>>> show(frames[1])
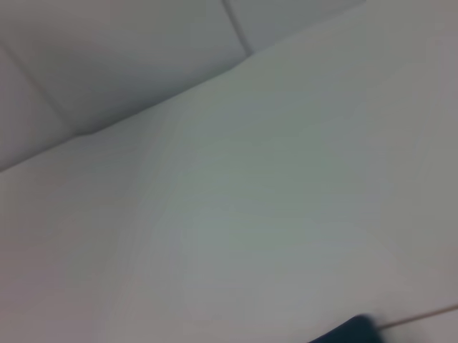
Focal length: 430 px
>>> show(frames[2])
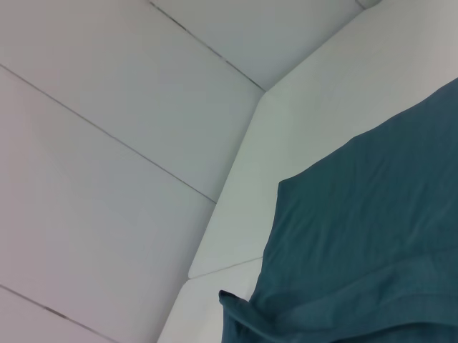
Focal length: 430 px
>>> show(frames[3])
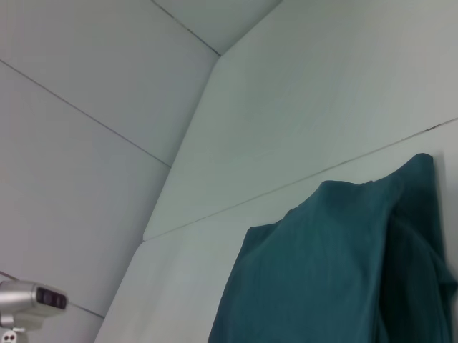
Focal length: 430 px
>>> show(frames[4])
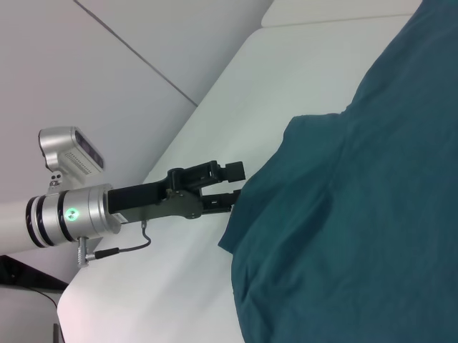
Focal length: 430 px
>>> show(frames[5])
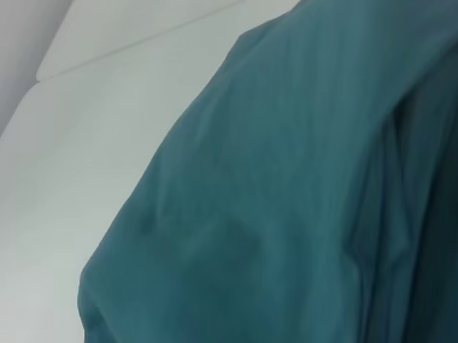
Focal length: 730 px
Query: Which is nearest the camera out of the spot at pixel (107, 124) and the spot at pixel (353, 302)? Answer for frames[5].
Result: the spot at pixel (353, 302)
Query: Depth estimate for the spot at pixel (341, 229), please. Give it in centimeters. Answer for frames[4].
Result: 38.6 centimetres
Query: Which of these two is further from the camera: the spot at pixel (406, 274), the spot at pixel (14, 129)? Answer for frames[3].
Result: the spot at pixel (14, 129)
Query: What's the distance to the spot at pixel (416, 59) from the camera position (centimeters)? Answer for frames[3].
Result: 50.9 centimetres
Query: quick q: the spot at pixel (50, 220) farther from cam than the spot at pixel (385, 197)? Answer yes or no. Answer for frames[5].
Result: yes
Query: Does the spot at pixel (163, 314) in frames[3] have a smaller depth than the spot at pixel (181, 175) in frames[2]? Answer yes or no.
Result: yes
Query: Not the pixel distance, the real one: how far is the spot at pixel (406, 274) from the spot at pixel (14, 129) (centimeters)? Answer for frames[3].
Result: 83.4 centimetres
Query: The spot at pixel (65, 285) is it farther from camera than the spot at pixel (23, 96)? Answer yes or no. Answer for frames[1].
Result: no
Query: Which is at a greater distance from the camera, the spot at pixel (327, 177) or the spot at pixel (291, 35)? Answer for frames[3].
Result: the spot at pixel (291, 35)
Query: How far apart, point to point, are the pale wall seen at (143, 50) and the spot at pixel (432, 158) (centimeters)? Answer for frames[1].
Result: 56.9 centimetres
